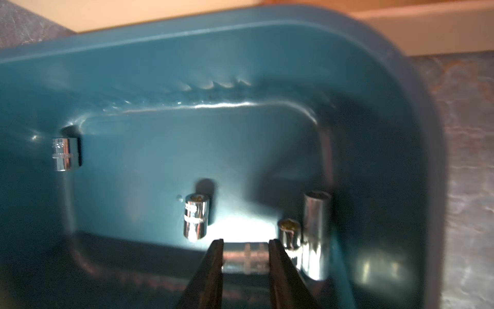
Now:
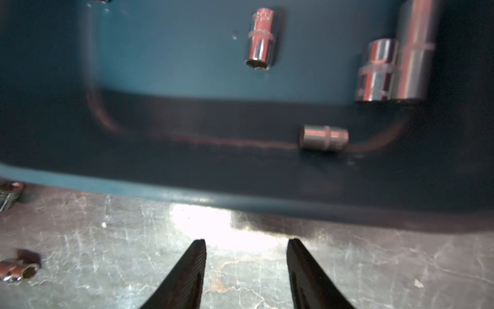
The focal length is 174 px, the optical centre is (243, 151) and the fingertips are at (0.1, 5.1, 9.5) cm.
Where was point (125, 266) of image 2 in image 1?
out of view
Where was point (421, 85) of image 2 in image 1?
[322, 271]
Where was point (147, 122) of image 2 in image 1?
[114, 261]
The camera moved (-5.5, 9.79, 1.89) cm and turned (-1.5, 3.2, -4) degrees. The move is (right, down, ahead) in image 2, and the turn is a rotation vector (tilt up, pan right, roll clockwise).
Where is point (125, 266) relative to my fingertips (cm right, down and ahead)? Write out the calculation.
Same point in image 1: out of view, so can't triangulate
Depth ≈ 14.8 cm
Right of the camera ≈ -10.1 cm
Down from the camera ≈ 9.2 cm
Offset = (right, down, depth) − fingertips = (-10.1, 9.2, 14.8) − (0.1, 5.1, 9.5) = (-10.2, 4.1, 5.3) cm
Between the fingers? no
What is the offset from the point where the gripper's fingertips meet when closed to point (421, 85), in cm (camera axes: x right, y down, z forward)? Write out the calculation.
Same point in image 1: (322, 271)
Lens distortion: small
Corrected for the turn = (322, 271) rotated by (1.5, -3.2, 4) degrees = (301, 267)
Disparity in y = 267 − 85 = 182 px
Pixels from centre = 267 − 151 = 116 px
Depth = (focal length × move down − pixels from centre × move ahead) ÷ disparity = (174 × 9.79 − 116 × 1.89) ÷ 182 = (1703.46 − 219.24) ÷ 182 = 1484.22 ÷ 182 = 8.2 cm
Right of the camera ≈ 8.5 cm
Down from the camera ≈ -2.9 cm
Offset = (right, down, depth) − fingertips = (8.5, -2.9, 8.2) − (0.1, 5.1, 9.5) = (8.4, -8.0, -1.3) cm
Between the fingers? no
